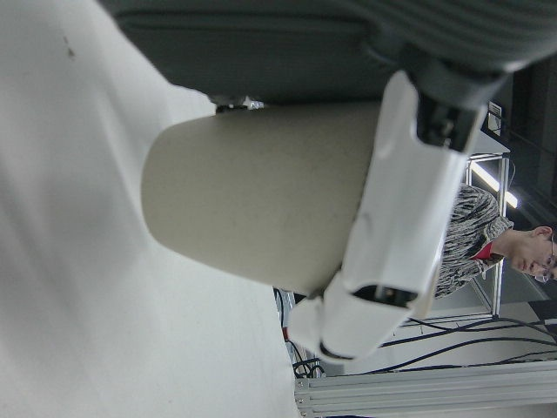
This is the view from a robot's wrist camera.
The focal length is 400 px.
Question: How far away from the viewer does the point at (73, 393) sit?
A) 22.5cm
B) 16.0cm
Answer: B) 16.0cm

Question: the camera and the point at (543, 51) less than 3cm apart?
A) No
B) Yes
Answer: A) No

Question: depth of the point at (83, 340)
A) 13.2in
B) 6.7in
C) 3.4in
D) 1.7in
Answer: B) 6.7in

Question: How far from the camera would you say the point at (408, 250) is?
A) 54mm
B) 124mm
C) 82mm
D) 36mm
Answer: C) 82mm

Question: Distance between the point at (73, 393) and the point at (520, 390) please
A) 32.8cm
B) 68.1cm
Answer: B) 68.1cm

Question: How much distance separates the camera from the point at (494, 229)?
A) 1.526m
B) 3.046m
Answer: A) 1.526m

